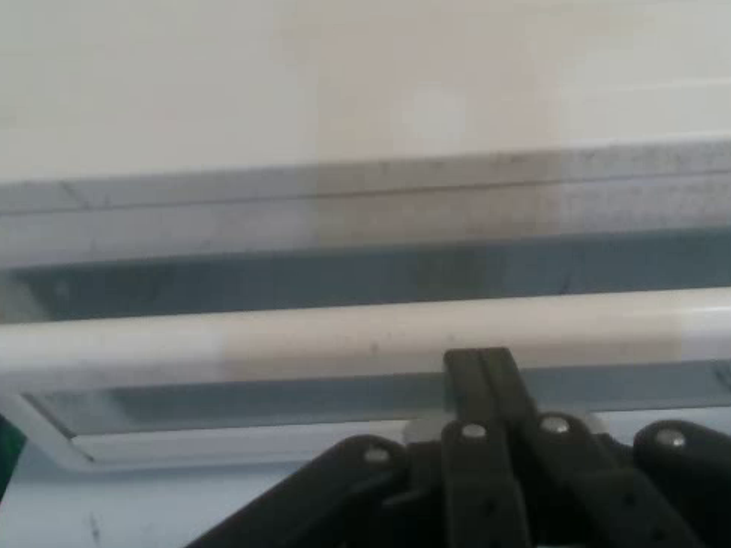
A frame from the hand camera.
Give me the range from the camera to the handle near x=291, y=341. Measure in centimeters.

25.4 cm

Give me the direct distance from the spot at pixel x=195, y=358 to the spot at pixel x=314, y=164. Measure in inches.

2.6 in

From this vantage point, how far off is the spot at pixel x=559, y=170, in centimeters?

26.9 cm

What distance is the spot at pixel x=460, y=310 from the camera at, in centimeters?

25.7 cm

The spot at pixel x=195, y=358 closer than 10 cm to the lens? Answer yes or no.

no

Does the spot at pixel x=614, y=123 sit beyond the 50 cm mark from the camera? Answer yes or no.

no

